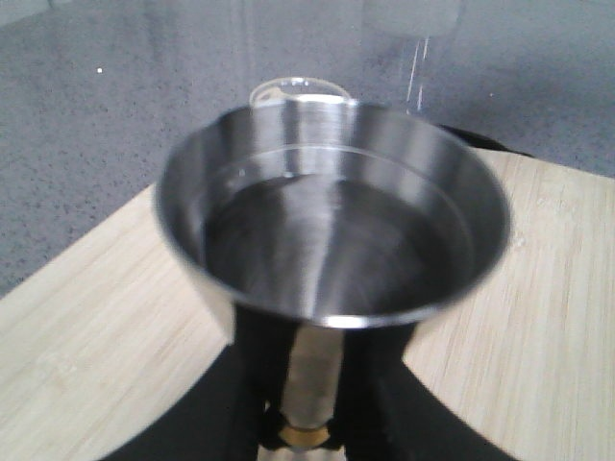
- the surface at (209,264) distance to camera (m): 0.107
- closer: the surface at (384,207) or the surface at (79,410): surface at (384,207)
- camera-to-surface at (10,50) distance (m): 0.435
